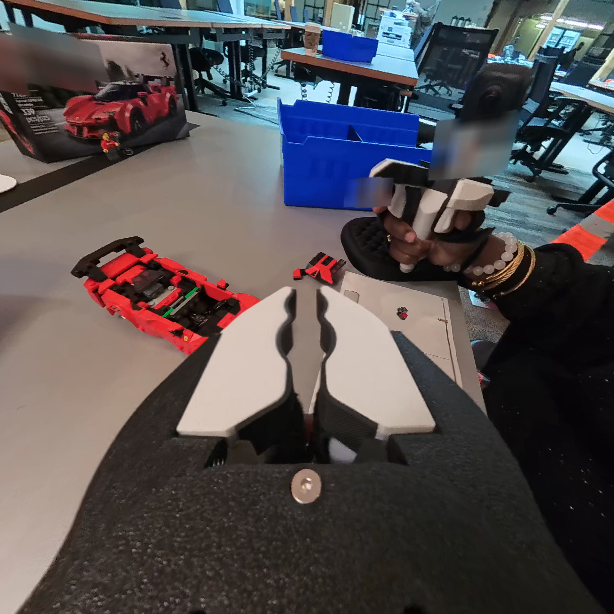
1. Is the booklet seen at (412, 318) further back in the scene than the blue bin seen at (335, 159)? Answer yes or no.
no
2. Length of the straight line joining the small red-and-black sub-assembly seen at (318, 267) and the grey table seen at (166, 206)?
0.249m
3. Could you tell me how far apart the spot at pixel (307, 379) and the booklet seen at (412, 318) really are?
0.139m
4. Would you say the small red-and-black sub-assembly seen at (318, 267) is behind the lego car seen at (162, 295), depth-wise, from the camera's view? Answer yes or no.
yes
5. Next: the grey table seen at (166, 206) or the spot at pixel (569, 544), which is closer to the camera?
the spot at pixel (569, 544)
